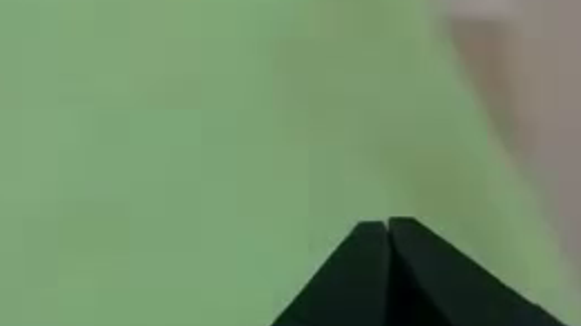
Prompt: Does the spot at 506,148 or the spot at 434,262 sit farther from the camera?
Response: spot at 506,148

Prompt: Now find how far the spot at 506,148 is from the spot at 434,262. Measure in inches.
Response: 4.5

Prompt: So how far away from us is the spot at 32,39 in this picture? Measure in inches.
Response: 8.4

Prompt: Depth reading at the spot at 416,10? Measure in inches.
Response: 8.2

Prompt: Tell me the distance between the spot at 407,103 and the spot at 186,74. Measure in inches.
Response: 2.5

Prompt: Can you tell how far the spot at 50,108 is from the camera? Measure in inches.
Response: 8.2

Prompt: Judge whether the spot at 407,103 lies more than 3.4 in away from the camera. True or false?
Response: True.

